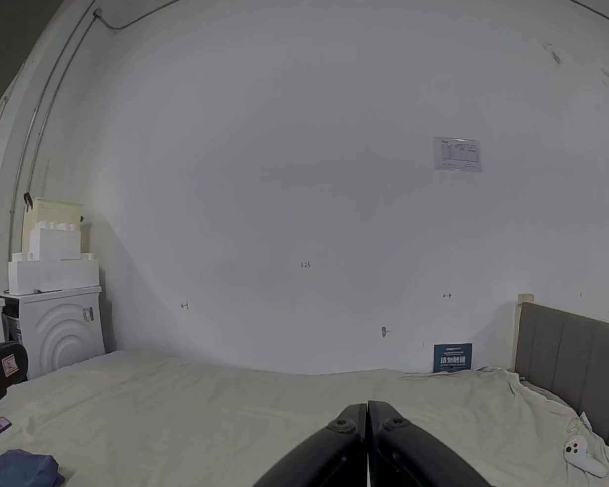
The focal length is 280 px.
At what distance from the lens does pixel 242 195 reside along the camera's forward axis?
130.5 cm

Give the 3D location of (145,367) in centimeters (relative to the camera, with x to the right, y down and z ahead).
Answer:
(-75.5, 51.8, 108.7)

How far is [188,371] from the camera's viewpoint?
1.097 m

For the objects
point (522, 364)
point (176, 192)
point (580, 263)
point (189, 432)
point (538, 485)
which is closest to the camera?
point (538, 485)

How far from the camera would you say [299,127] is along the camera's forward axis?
50.02 inches

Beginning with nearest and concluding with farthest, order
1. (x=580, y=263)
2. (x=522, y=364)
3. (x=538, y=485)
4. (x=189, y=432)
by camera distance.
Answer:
(x=538, y=485)
(x=189, y=432)
(x=522, y=364)
(x=580, y=263)

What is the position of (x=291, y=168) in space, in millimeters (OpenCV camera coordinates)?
(-68, -341, 1260)

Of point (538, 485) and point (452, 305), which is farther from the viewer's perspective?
point (452, 305)

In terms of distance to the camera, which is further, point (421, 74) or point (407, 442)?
point (421, 74)

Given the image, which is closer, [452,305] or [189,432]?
[189,432]

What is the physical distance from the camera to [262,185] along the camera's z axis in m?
1.285

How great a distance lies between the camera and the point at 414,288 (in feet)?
3.572

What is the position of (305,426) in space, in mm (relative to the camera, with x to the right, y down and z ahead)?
(-21, 495, 665)

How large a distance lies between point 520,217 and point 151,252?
6.065ft

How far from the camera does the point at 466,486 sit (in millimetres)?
39

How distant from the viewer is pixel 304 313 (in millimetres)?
1188

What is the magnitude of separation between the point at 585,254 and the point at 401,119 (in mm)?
1133

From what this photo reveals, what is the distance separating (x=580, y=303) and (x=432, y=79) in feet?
4.420

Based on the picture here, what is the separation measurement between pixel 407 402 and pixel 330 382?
1.083 feet

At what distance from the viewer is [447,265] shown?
1064 millimetres

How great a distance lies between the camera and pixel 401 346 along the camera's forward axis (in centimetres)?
107.6

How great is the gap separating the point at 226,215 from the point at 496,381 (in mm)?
1348

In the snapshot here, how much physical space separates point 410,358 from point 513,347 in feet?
1.561
